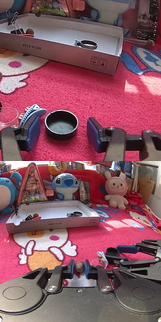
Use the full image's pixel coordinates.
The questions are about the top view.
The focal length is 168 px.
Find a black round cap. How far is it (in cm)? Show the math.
Location: (61, 124)
Endpoints: (45, 124), (78, 124)
Span in pixels = 78 - 45 = 33 px
True span ≈ 3.3 cm
Distance from the camera = focal length · true span / span in pixels = 168 · 3.3 / 33 = 16.8 cm
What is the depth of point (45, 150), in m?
0.142
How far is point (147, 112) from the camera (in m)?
0.193
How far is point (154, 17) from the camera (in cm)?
46.5
